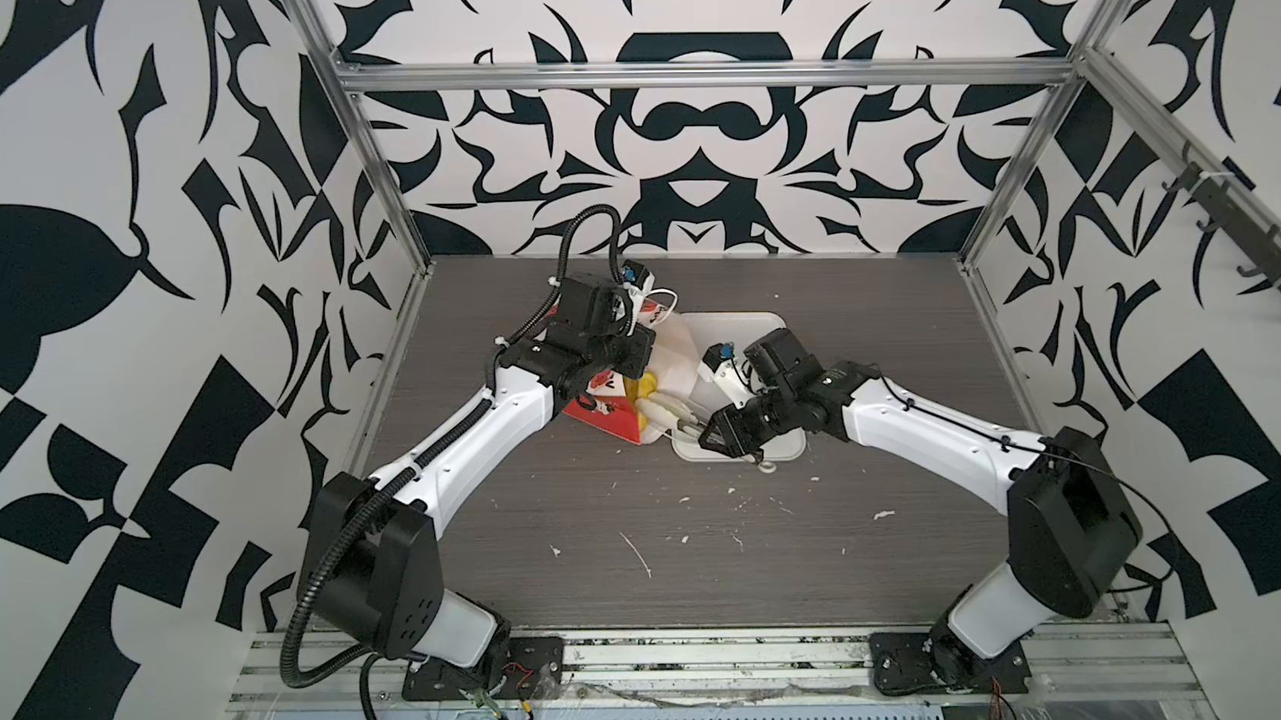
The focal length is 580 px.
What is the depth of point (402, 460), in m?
0.472
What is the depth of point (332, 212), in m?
0.975
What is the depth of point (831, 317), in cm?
113.2
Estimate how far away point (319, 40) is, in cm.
89.5
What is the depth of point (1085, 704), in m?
0.732
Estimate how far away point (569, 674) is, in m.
0.748
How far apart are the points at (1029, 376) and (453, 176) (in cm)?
116.0
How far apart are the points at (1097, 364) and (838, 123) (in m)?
0.579
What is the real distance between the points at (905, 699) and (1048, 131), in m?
0.936
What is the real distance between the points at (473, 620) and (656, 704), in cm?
27.7
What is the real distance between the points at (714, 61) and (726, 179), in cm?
24.8
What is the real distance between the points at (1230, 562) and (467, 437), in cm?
87.9
